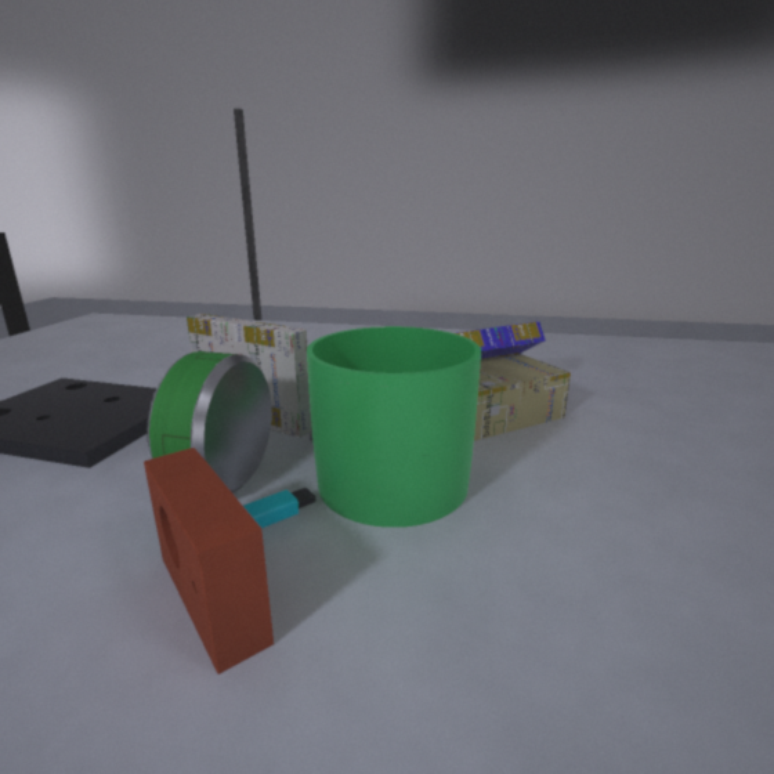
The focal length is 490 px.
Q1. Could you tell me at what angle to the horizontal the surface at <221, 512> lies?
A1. 0°.

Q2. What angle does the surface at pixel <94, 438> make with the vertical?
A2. 89°.

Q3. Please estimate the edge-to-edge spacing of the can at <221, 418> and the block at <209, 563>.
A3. 17 millimetres.

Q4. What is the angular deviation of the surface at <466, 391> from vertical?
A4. 1°.

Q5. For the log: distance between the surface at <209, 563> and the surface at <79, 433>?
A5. 247 millimetres.

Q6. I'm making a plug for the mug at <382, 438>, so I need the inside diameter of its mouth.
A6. 93 millimetres.

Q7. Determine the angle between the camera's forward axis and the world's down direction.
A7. 69°.

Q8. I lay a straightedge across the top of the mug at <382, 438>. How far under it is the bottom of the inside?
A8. 84 millimetres.

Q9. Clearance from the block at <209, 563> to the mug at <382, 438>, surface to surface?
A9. 65 millimetres.

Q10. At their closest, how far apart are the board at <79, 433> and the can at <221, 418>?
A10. 80 millimetres.

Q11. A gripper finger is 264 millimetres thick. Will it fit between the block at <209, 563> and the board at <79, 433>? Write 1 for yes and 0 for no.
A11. 0

